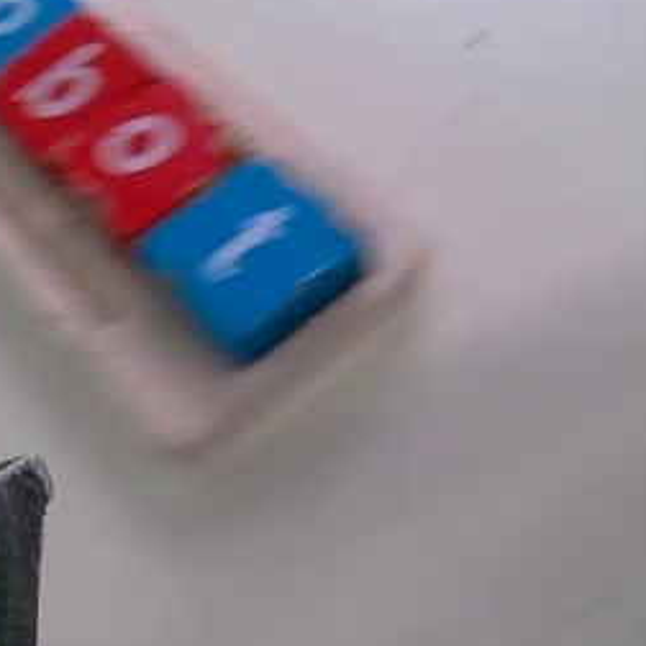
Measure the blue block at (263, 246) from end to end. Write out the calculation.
Actual span ≈ 3.0 cm
Endpoints: (191, 311), (319, 197)
Span in pixels = sqrt((319 - 191)^2 + (311 - 197)^2) = 171 px
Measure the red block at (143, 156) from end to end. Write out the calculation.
Actual span ≈ 2.7 cm
Endpoints: (88, 202), (199, 111)
Span in pixels = sqrt((199 - 88)^2 + (202 - 111)^2) = 144 px
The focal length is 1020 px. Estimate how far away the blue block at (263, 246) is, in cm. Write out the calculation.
Distance from the camera = focal length * actual span / span in pixels = 1020 * 3.0 / 171 = 17.9 cm
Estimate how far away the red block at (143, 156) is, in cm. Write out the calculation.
Distance from the camera = focal length * actual span / span in pixels = 1020 * 2.7 / 144 = 19.1 cm
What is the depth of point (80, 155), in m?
0.186
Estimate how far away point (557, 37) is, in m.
0.199
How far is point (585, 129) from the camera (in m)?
0.190
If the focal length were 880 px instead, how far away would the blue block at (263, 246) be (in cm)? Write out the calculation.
Distance from the camera = focal length * actual span / span in pixels = 880 * 3.0 / 171 = 15.4 cm
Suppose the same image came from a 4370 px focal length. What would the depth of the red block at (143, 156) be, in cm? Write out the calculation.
Distance from the camera = focal length * actual span / span in pixels = 4370 * 2.7 / 144 = 81.9 cm
